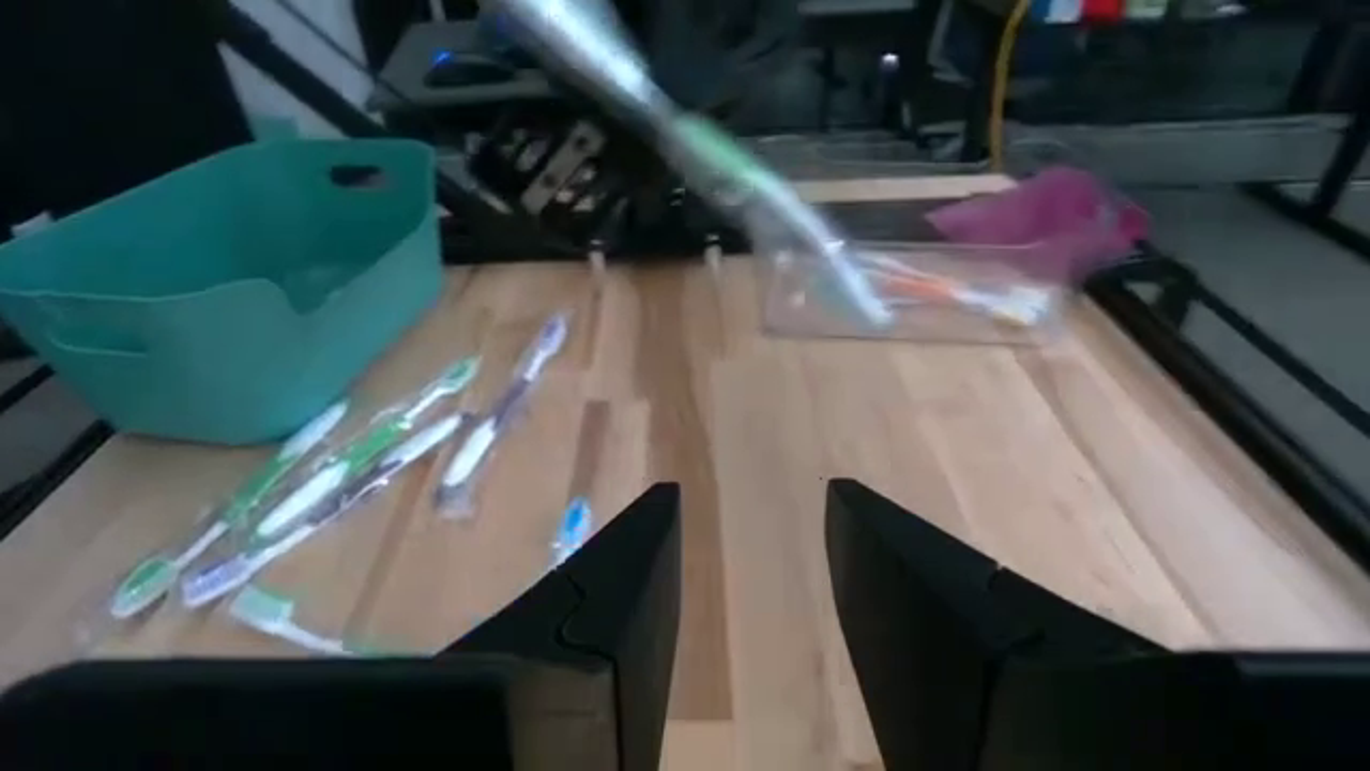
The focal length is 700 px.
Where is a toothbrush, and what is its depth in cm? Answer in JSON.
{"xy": [150, 579], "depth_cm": 34.2}
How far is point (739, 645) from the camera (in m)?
0.321
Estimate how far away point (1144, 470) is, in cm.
40.7
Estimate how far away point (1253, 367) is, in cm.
190.2
